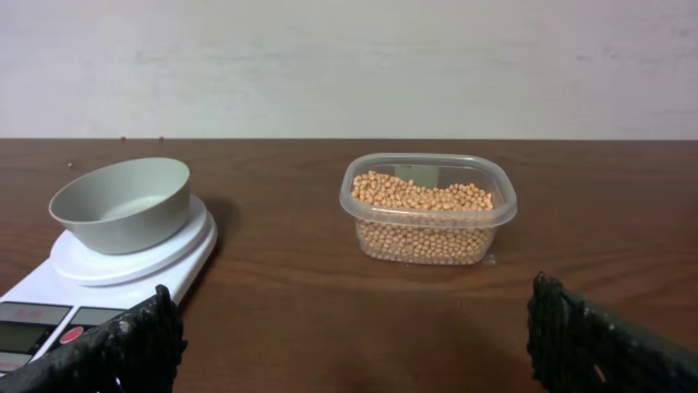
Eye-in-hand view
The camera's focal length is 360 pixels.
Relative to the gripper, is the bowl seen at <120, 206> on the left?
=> Yes
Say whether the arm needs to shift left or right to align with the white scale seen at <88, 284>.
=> left
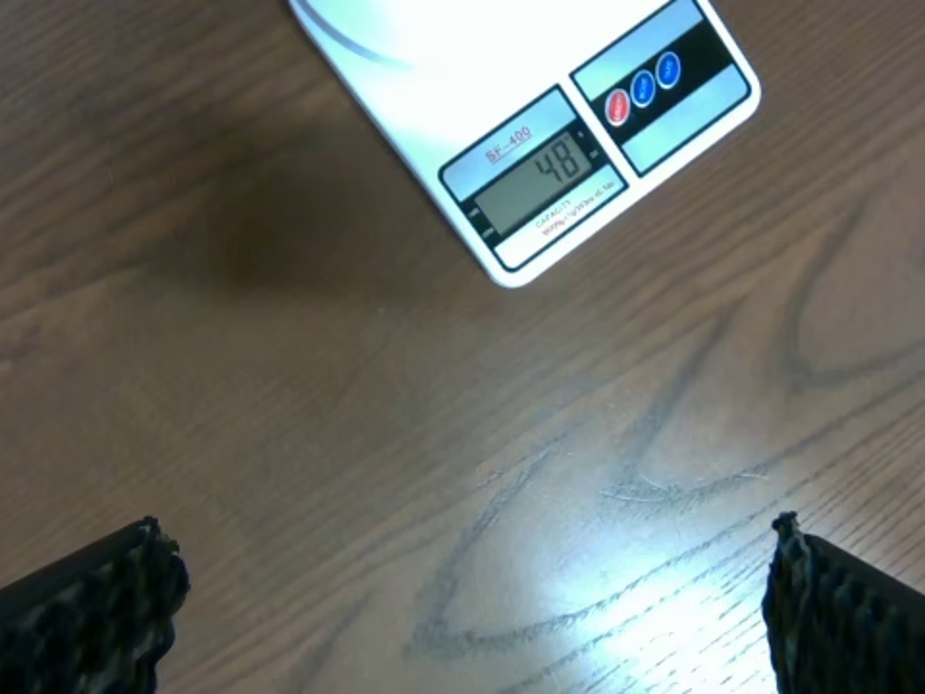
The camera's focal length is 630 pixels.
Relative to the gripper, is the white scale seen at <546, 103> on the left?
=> No
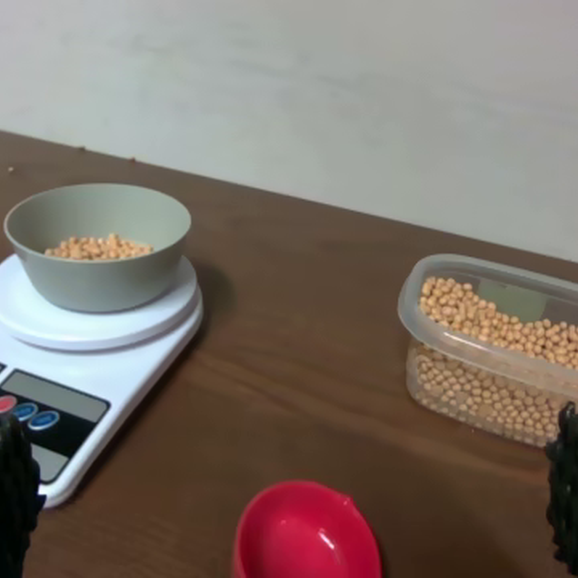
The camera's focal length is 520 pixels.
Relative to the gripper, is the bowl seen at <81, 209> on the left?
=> Yes
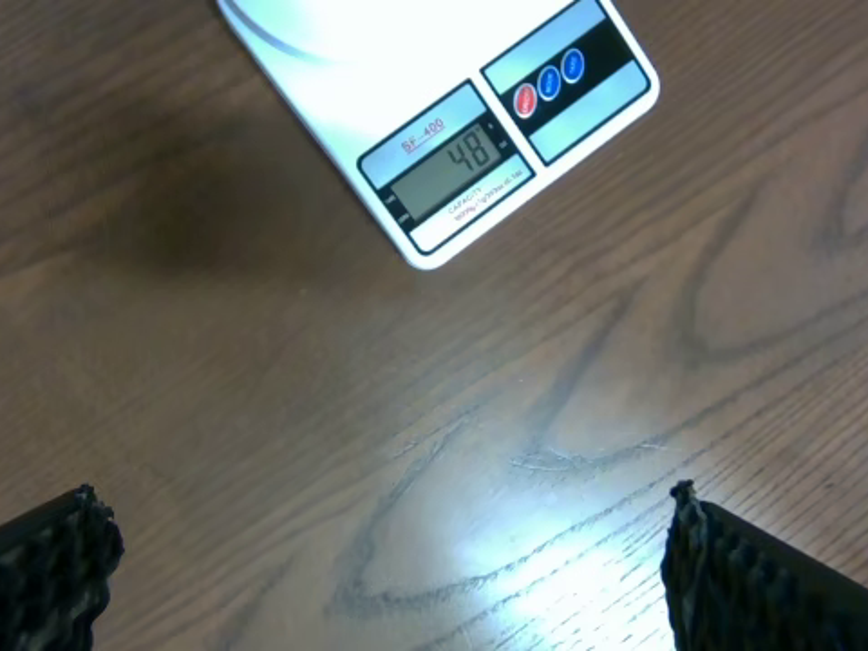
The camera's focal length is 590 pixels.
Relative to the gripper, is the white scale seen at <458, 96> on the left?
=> No
